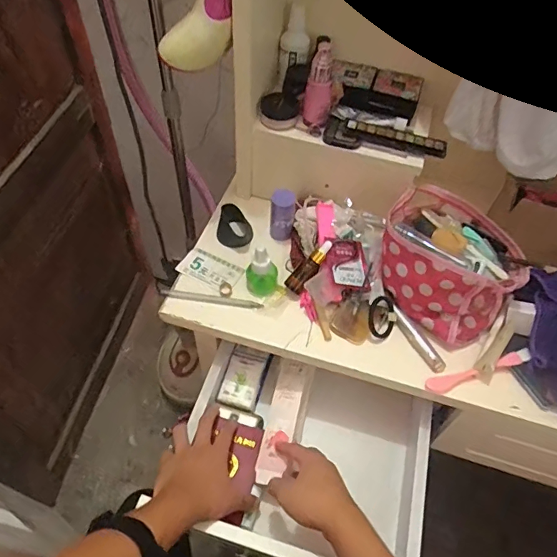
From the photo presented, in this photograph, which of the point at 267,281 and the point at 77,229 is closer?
the point at 267,281

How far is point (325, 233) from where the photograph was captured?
0.645 meters

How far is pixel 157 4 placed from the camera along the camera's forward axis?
0.547 metres

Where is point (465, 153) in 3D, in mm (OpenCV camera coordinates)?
(396, -264, 948)

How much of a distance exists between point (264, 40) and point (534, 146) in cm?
38.5

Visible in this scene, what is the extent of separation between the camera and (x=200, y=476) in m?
0.515

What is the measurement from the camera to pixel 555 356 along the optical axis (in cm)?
54.7

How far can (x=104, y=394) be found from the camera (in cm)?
127.1

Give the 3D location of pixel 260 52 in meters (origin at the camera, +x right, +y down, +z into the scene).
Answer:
(-0.025, -0.306, 0.607)

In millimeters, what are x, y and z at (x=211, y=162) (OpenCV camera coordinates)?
(-147, -255, 981)

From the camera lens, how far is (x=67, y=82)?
85.2 cm

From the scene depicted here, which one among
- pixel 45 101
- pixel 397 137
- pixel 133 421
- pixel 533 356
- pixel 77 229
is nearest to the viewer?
pixel 533 356

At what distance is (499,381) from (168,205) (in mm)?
966

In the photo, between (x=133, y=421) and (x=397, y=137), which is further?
(x=133, y=421)

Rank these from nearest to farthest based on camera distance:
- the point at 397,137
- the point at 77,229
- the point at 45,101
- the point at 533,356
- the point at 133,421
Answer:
the point at 533,356 → the point at 397,137 → the point at 45,101 → the point at 77,229 → the point at 133,421

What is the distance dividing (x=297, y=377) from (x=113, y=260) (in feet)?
2.485

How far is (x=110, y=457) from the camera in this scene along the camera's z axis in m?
1.177

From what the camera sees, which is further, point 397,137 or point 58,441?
point 58,441

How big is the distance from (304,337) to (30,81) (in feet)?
2.108

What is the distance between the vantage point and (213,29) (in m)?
0.529

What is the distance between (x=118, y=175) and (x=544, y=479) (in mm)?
1047

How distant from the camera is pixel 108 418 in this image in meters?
1.226

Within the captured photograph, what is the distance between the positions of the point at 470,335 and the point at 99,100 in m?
0.864
